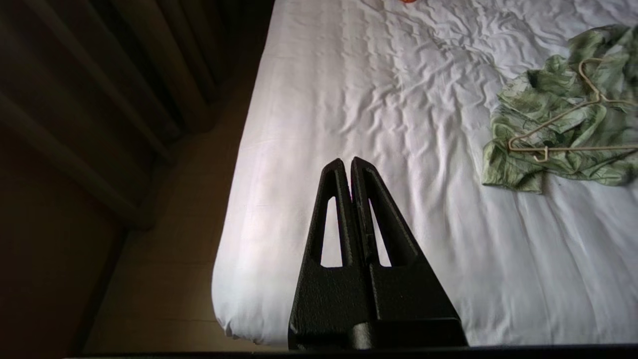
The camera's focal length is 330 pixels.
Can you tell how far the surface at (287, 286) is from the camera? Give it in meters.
0.534
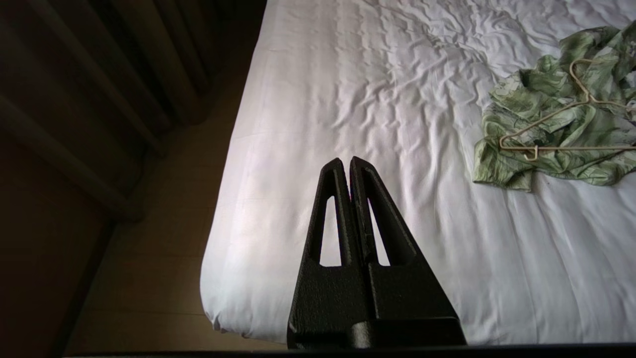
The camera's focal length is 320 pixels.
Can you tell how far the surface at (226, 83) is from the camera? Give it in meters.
1.671
